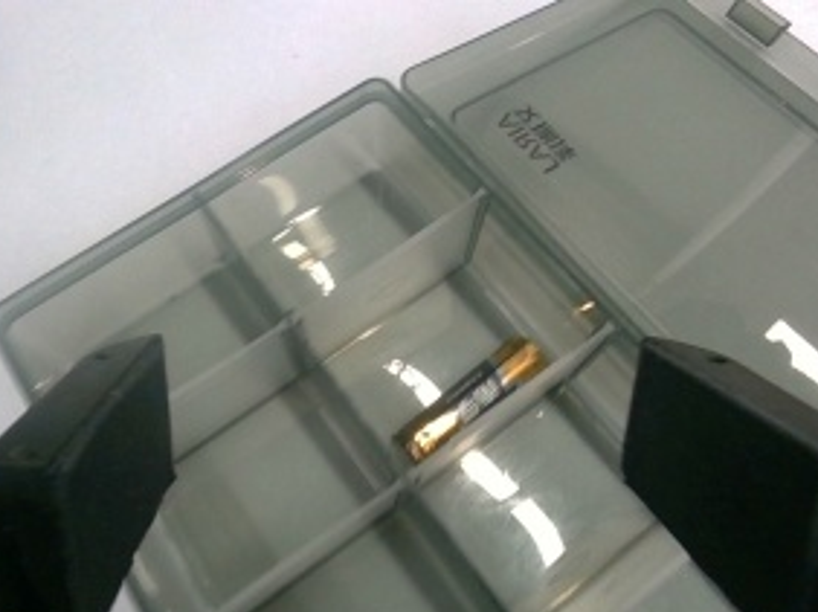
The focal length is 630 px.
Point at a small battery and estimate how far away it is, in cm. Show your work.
Pixel: (517, 361)
Edges: (407, 452), (535, 346)
Span in pixels = √((535 − 407)² + (452 − 346)²) = 166 px
True span ≈ 5.1 cm
Distance from the camera = focal length × true span ÷ span in pixels = 630 × 5.1 ÷ 166 = 19.4 cm
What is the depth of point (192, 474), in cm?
18.6
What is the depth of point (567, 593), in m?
0.170
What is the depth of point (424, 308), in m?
0.200
